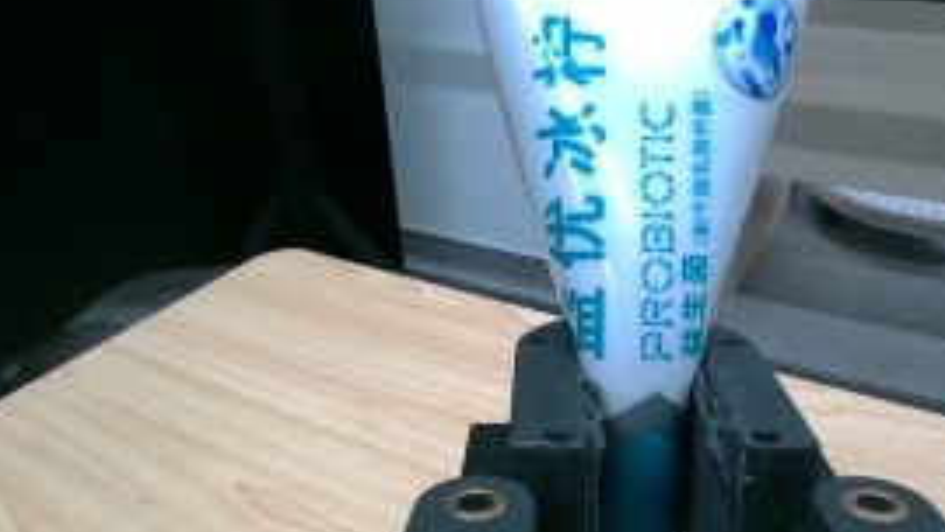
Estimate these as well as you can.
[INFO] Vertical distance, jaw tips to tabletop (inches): 6.5
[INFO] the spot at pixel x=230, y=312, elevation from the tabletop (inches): 0.0
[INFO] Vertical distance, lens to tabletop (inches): 9.1
